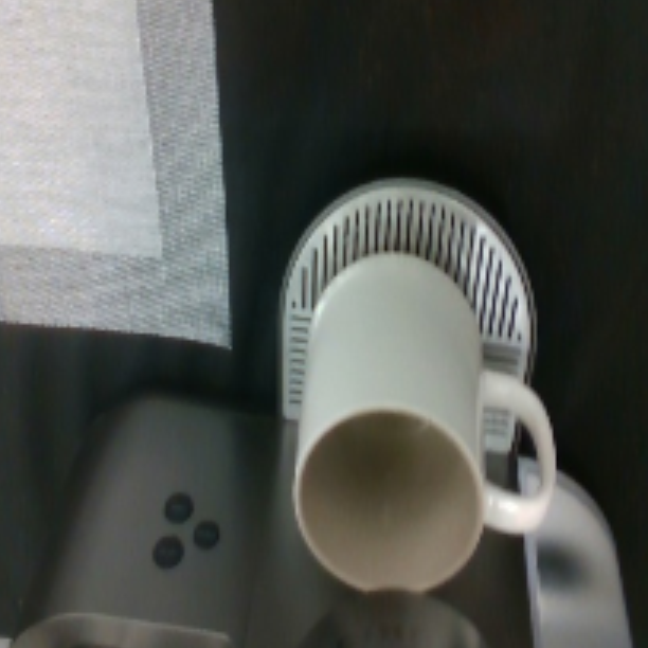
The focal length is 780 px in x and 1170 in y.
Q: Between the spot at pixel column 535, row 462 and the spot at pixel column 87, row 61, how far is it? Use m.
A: Going straight from the spot at pixel column 87, row 61 to the spot at pixel column 535, row 462 covers 0.310 m.
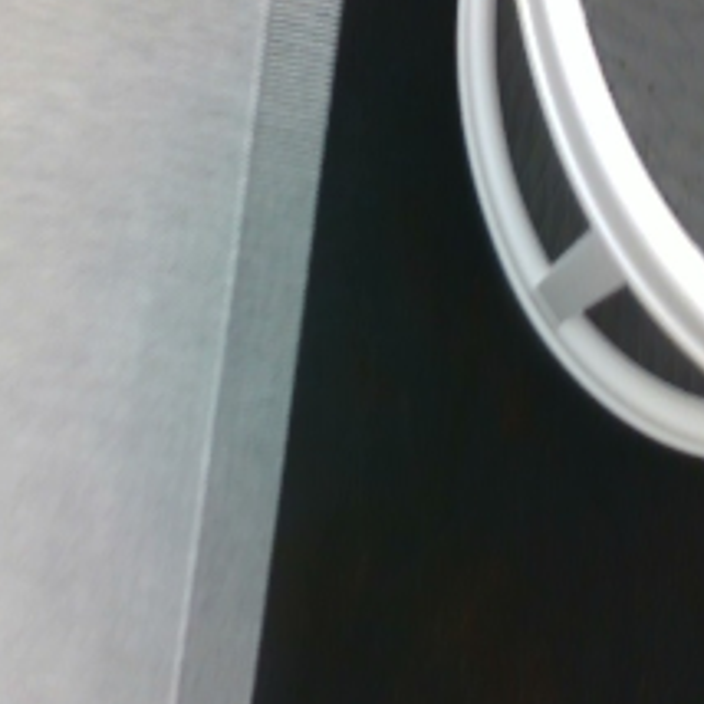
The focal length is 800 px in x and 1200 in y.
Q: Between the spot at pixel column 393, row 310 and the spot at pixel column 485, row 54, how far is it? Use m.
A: Going straight from the spot at pixel column 485, row 54 to the spot at pixel column 393, row 310 covers 0.106 m.
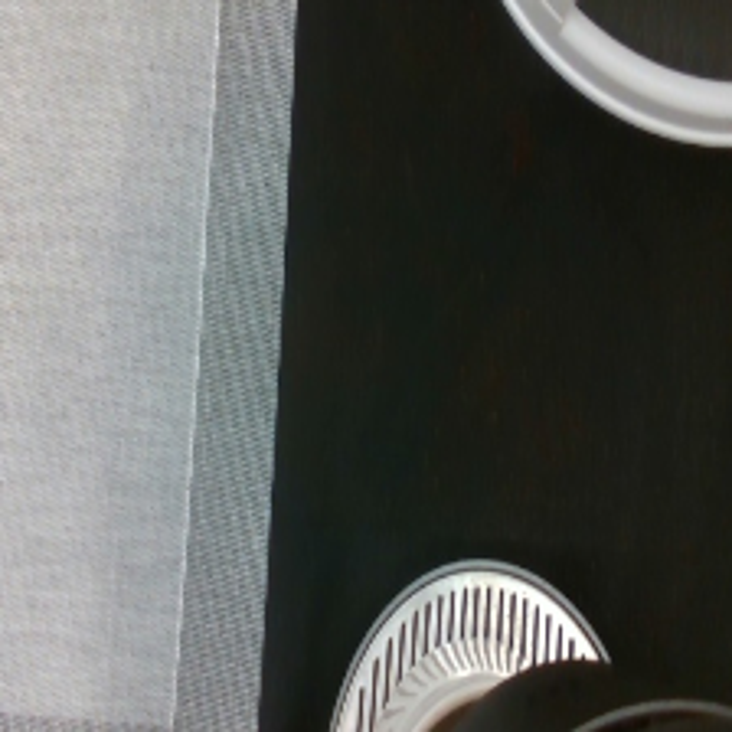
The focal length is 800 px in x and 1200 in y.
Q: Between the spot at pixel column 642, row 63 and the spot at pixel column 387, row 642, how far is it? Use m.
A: Going straight from the spot at pixel column 387, row 642 to the spot at pixel column 642, row 63 covers 0.234 m.
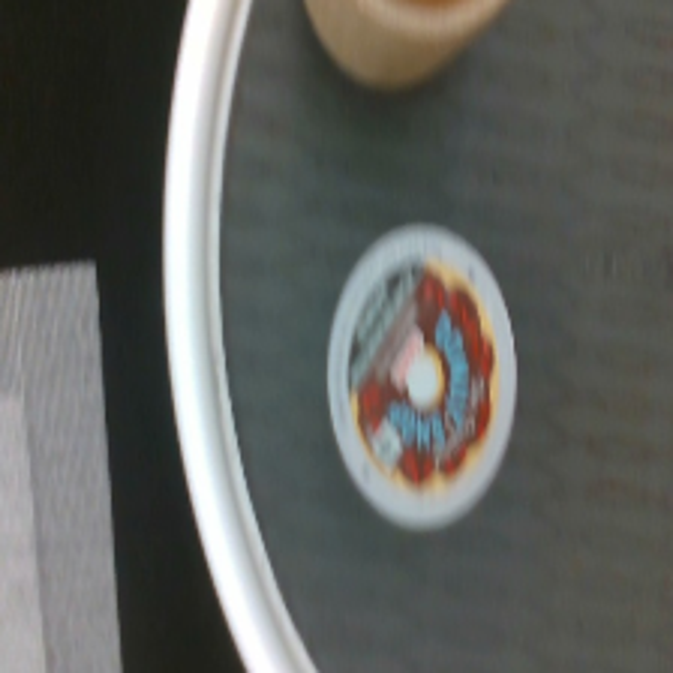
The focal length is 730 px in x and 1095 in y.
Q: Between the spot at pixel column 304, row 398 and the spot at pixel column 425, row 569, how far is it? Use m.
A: Going straight from the spot at pixel column 425, row 569 to the spot at pixel column 304, row 398 covers 0.056 m.
